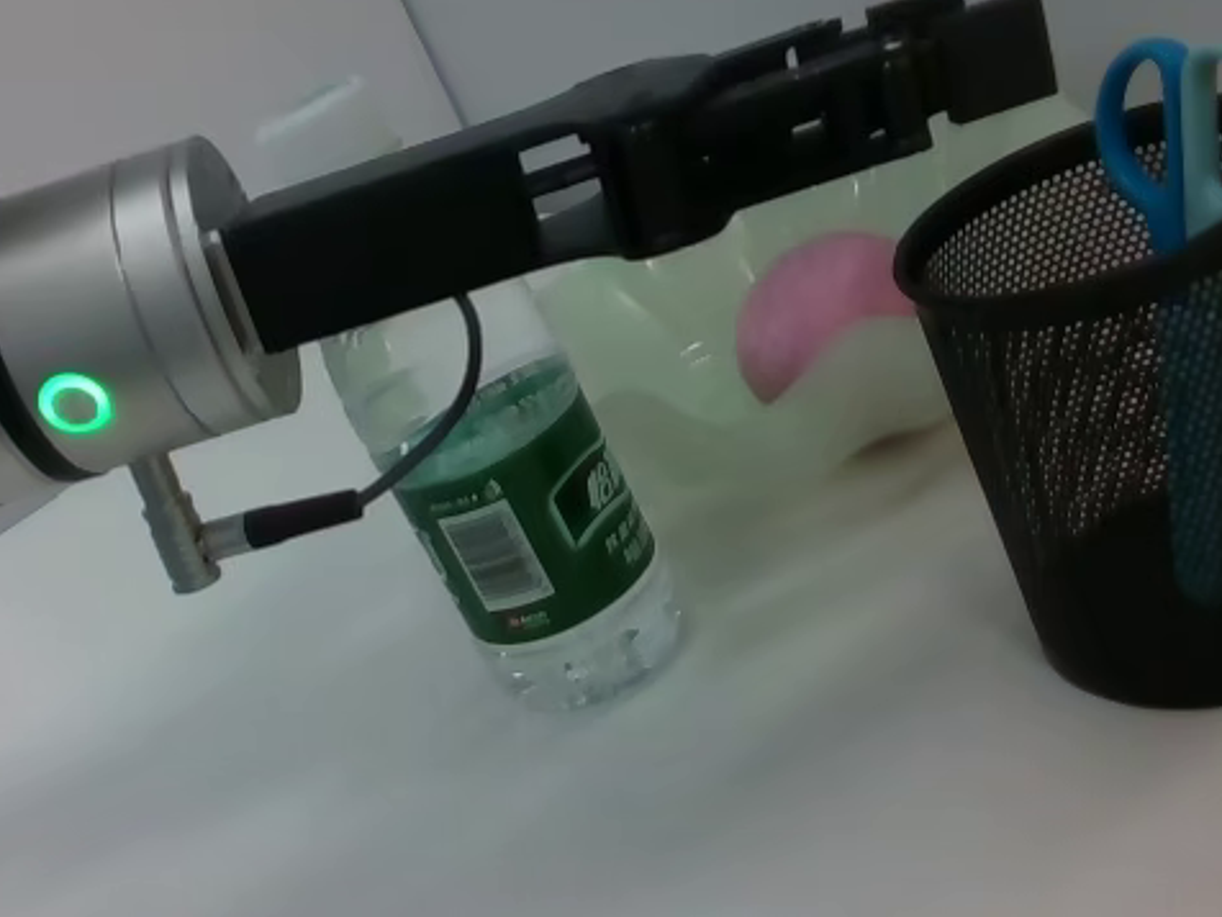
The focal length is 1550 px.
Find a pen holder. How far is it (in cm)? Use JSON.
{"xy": [1133, 461], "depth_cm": 31.0}
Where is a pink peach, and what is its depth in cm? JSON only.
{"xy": [822, 330], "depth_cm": 47.0}
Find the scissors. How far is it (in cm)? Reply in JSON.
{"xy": [1197, 152], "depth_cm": 31.9}
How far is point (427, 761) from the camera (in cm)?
45.6
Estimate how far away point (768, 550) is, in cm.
46.9
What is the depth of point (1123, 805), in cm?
31.9
